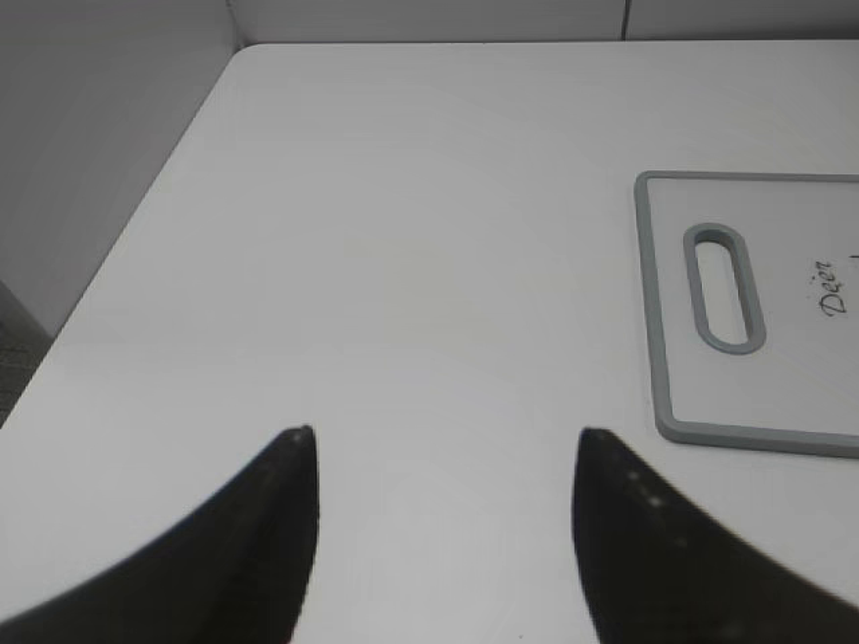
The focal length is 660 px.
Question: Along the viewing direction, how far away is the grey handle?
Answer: 0.458 m

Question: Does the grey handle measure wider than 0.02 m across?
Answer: Yes

